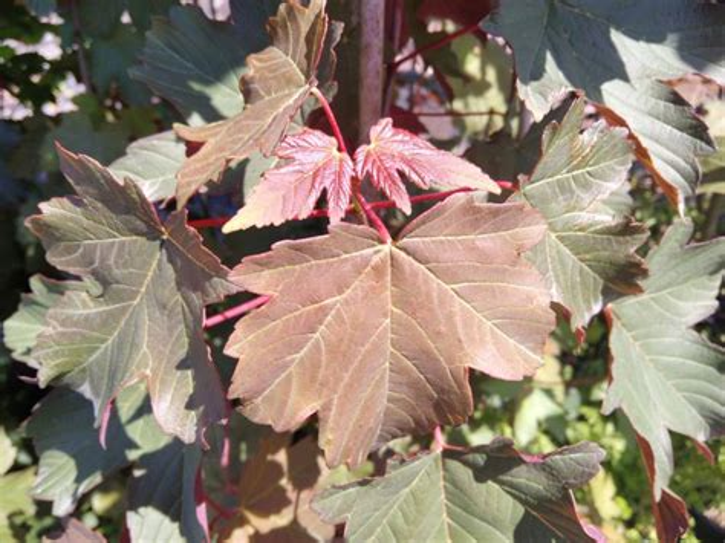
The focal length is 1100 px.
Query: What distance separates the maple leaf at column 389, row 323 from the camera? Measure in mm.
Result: 371
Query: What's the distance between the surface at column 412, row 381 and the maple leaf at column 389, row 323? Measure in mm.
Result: 22
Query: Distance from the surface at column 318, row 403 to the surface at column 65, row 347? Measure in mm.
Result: 106
